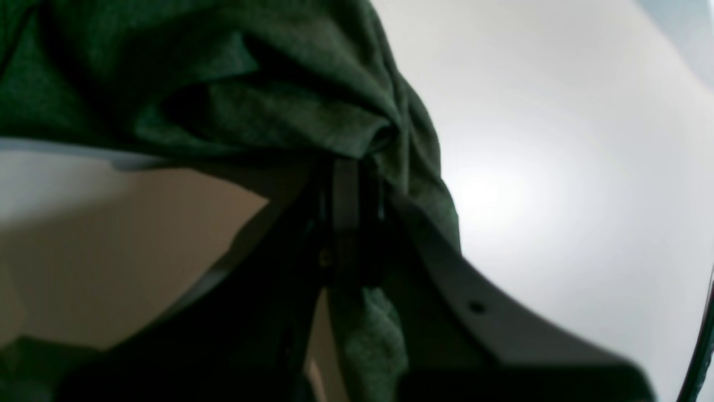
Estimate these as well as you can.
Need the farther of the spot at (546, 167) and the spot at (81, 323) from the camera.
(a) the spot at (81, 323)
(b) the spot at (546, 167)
b
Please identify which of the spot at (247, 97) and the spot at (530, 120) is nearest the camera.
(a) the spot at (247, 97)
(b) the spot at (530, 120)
a
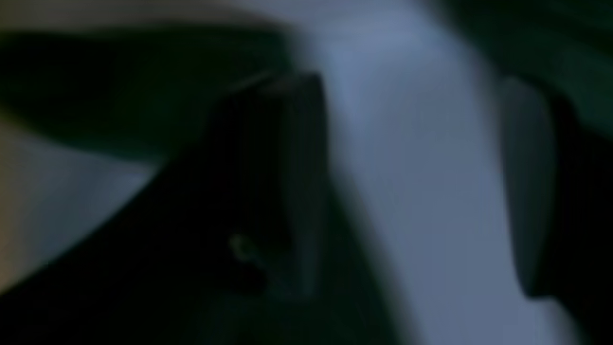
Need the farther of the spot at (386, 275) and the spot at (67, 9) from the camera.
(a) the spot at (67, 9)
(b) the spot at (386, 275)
a
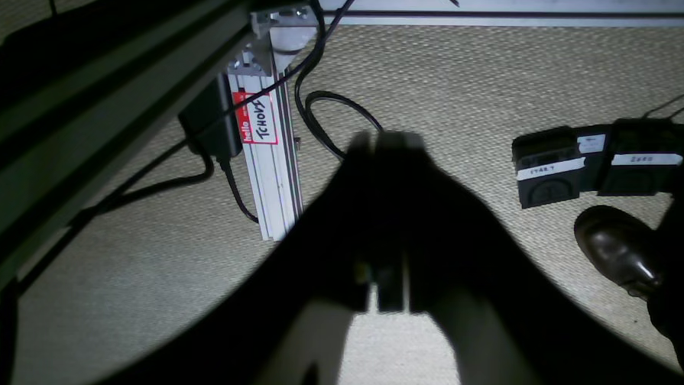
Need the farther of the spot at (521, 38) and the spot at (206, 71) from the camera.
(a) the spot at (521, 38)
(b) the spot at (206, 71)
a
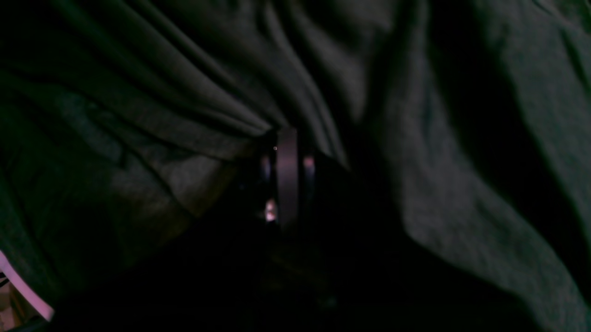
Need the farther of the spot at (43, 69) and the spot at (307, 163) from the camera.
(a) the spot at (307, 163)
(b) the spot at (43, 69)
b
